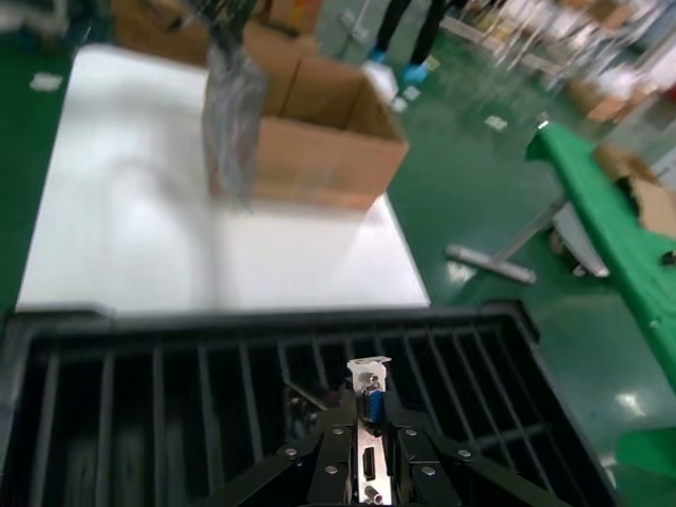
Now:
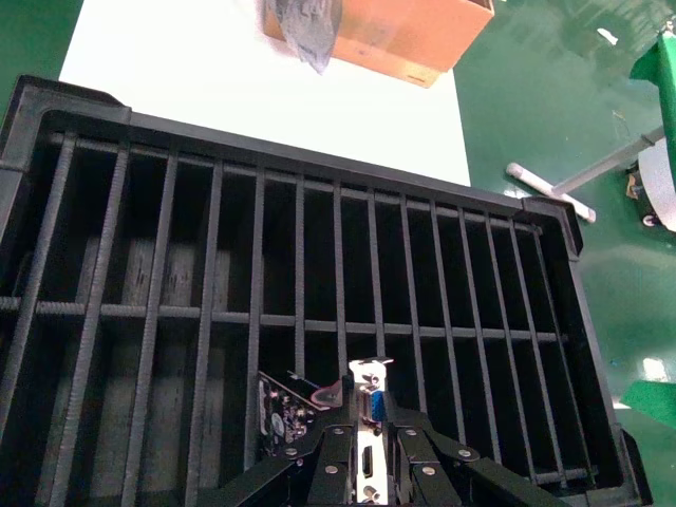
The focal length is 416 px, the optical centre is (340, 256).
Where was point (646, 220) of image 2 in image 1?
[576, 271]
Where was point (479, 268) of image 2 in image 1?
[456, 378]
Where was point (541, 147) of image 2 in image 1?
[469, 223]
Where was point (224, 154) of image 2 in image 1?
[205, 334]
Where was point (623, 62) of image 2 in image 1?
[515, 137]
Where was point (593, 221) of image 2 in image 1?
[534, 281]
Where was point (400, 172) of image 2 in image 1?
[367, 309]
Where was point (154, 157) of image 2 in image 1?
[140, 354]
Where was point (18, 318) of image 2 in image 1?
out of view
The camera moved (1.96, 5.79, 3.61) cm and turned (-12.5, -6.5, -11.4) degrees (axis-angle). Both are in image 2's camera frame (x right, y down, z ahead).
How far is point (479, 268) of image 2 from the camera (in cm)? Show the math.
In image 1: (456, 378)
Lens distortion: small
With the camera's turn undone = (456, 378) rotated by (12.5, 6.5, 11.4) degrees = (484, 312)
Shift in y = 312 - 268 = 44 px
Pixels from centre = 312 - 256 = 56 px
Depth = (focal length × move down - pixels from centre × move ahead) / shift = (416 × 5.79 - 56 × 3.61) / 44 = (2408.64 - 202.16) / 44 = 2206.48 / 44 = 50.1 cm
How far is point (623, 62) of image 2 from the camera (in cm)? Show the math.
In image 1: (515, 137)
Lens distortion: small
With the camera's turn undone = (515, 137) rotated by (12.5, 6.5, 11.4) degrees = (625, 69)
Shift in y = 69 - 62 = 7 px, too small to triangulate
Depth ≈ 276.1 cm
